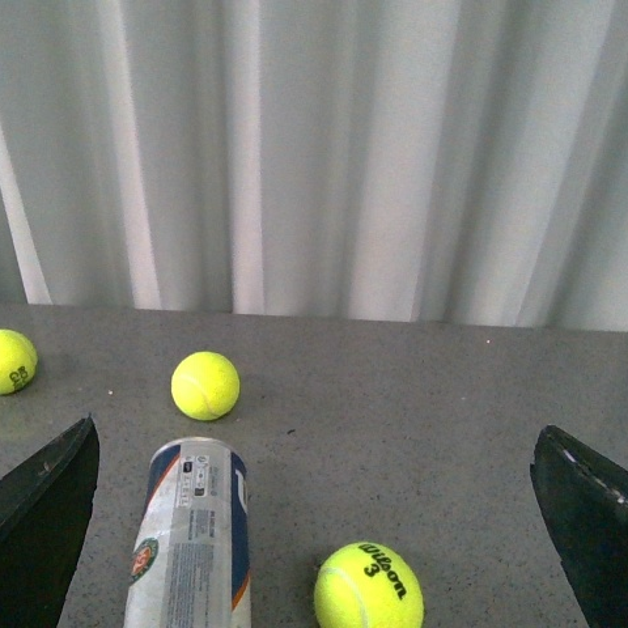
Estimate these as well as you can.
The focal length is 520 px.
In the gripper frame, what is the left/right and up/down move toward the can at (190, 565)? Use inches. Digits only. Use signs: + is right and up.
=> [-2.1, -8.4]
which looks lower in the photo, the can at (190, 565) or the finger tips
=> the can at (190, 565)
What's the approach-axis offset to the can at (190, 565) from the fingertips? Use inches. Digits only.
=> 4.7
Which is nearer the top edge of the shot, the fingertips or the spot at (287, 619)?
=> the fingertips
